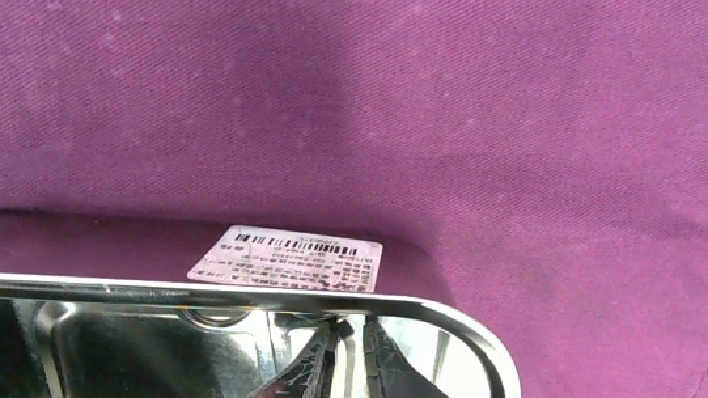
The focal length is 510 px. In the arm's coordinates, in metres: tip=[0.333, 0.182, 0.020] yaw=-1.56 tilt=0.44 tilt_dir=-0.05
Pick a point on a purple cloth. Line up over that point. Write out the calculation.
Purple cloth: pixel (555, 118)
Where the gripper would land: (352, 333)
Offset right in the picture ≈ 0.049 m
Offset up in the picture ≈ 0.061 m
Picture right, in the arm's axes = (cos(yaw), sin(yaw)) = (cos(-1.56), sin(-1.56)) = (0.011, -1.000)
Picture up, in the arm's axes = (-sin(yaw), cos(yaw)) = (1.000, 0.011)
Move = offset right × picture right + offset up × picture up = 0.049 × (0.011, -1.000) + 0.061 × (1.000, 0.011) = (0.062, -0.048) m
New position = tip + move = (0.333, 0.182) + (0.062, -0.048) = (0.395, 0.134) m
Distance to move = √(0.062² + (-0.048)²) = 0.078 m
Already lined up (within 0.02 m)? 0.078 ≥ 0.02, so no
